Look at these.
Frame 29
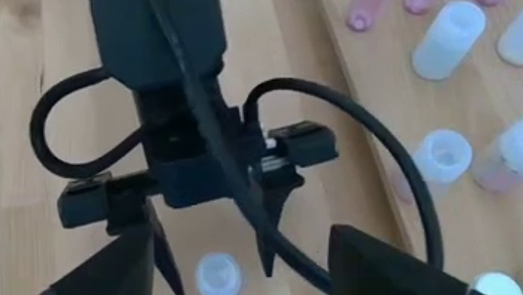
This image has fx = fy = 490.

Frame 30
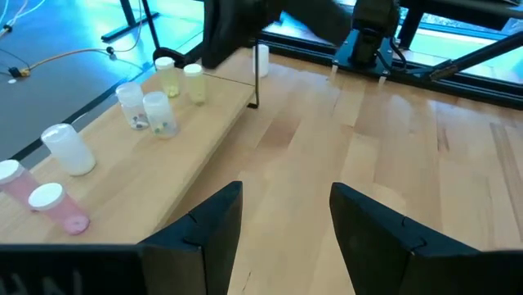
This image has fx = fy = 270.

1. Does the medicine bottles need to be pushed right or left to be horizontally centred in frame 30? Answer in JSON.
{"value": "right"}
